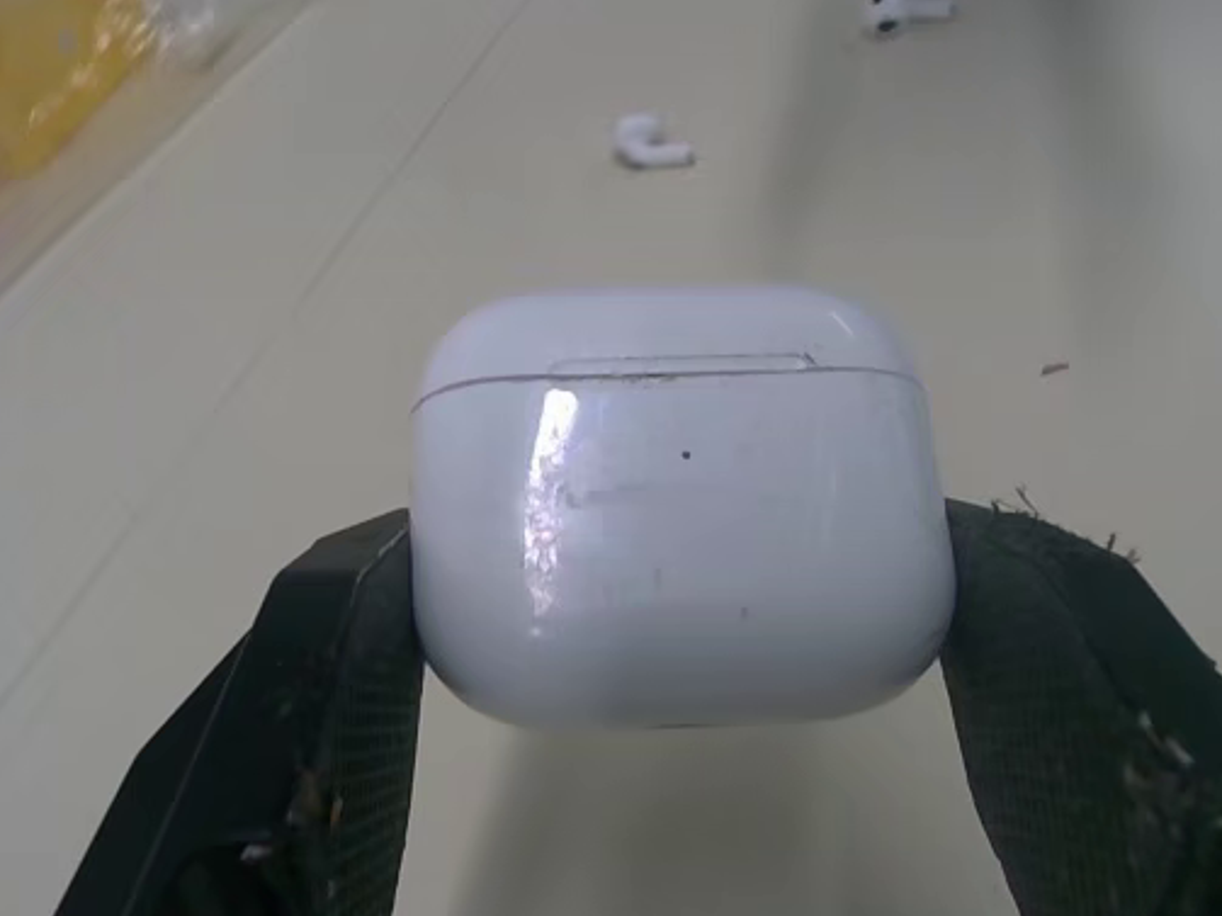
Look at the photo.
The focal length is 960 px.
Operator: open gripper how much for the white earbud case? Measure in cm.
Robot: Approximately 4.9cm.
